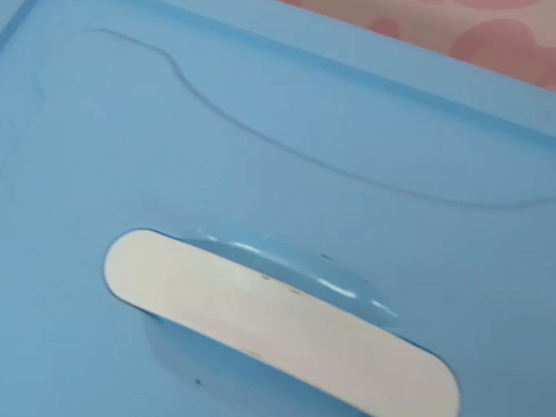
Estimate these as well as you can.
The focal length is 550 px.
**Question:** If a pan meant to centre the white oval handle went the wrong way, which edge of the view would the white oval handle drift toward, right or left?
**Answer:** Left

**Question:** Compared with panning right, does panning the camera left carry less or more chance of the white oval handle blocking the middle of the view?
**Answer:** More

